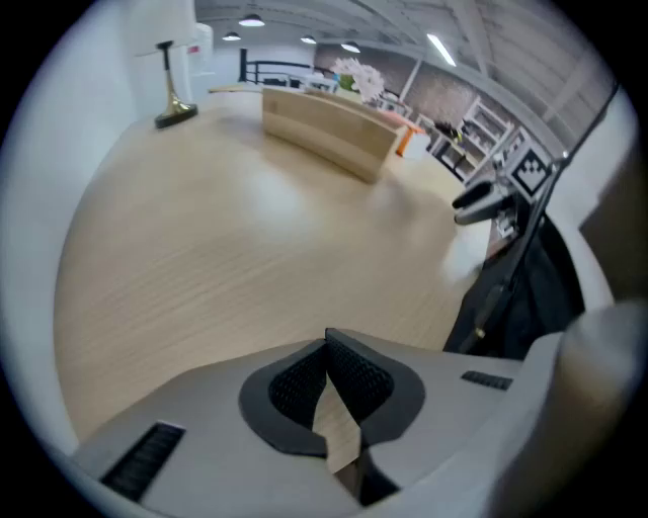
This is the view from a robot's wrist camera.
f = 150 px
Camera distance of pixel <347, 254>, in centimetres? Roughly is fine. Approximately 15 cm.
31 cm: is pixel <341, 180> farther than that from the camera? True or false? False.
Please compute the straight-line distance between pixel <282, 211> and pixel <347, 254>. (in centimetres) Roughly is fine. Approximately 8 cm.
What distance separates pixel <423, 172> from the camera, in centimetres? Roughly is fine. Approximately 31 cm.
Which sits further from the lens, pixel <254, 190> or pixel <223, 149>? Pixel <223, 149>.
